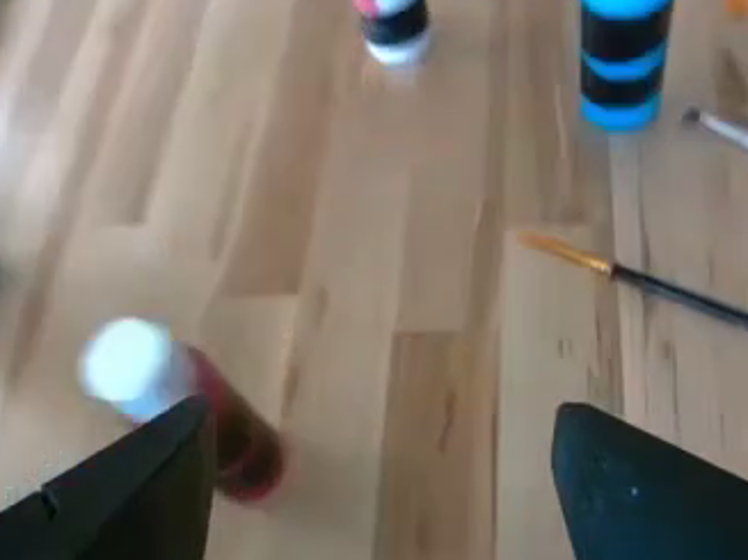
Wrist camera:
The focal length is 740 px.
Q1. How far must you still advance to be level with the white cap near (131, 364)?
A1. 10.0 cm along the approach axis.

Q2. The white cap near (131, 364) is on the left or the right of the end effector?
A2. Left, that's it.

